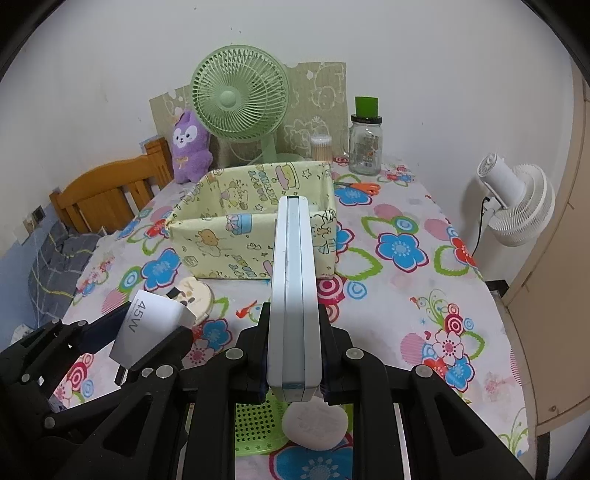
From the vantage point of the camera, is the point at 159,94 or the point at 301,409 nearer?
the point at 301,409

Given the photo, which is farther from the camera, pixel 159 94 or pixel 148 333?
pixel 159 94

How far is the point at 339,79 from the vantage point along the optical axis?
18.09 inches

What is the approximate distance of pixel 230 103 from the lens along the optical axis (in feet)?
1.120

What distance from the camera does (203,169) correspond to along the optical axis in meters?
0.564

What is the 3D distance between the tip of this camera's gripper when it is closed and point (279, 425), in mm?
112

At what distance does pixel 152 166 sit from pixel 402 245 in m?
0.749

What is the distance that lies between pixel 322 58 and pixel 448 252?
1.774 ft

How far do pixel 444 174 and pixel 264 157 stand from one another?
0.572 metres

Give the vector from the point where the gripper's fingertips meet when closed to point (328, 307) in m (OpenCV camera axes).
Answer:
(0.039, 0.025, 0.119)

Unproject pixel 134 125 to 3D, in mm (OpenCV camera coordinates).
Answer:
(-547, -438, 544)

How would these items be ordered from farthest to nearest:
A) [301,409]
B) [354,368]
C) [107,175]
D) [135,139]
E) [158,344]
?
1. [107,175]
2. [135,139]
3. [301,409]
4. [158,344]
5. [354,368]

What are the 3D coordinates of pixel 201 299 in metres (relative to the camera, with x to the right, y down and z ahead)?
(-0.114, 0.058, 0.262)

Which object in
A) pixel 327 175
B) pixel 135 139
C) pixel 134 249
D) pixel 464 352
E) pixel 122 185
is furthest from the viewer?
pixel 122 185

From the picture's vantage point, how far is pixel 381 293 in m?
0.253

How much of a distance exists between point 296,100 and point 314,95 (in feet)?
0.169

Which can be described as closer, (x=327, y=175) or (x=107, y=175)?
(x=327, y=175)

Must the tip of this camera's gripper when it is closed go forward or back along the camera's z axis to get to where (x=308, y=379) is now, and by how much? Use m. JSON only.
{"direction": "back", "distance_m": 0.059}

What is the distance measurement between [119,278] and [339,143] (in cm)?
62.7

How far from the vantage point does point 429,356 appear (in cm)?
18.4

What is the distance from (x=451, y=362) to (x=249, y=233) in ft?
0.835

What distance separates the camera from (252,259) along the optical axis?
0.256 m

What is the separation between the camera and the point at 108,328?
0.107 meters

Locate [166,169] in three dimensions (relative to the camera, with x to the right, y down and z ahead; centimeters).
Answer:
(-41.2, -27.1, 62.0)

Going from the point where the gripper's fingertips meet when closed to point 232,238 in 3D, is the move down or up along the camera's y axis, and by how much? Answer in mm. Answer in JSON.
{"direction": "up", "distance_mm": 52}

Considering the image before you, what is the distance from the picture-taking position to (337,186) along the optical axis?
460mm

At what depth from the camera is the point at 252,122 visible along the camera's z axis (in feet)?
1.239
